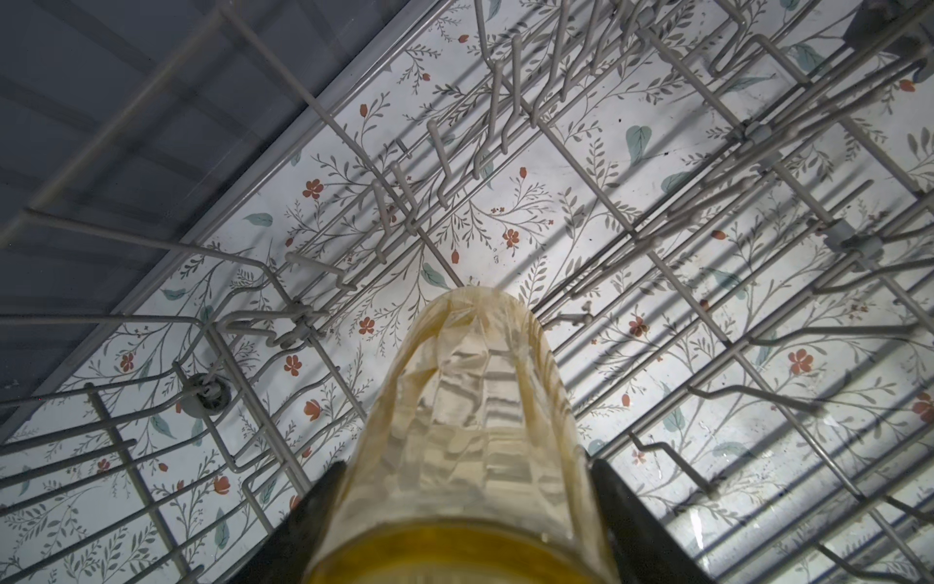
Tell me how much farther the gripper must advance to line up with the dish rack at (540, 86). Approximately 248mm.
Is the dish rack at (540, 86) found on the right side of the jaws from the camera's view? Yes.
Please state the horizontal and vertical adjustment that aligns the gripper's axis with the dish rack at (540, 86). Right 63mm; up 108mm.
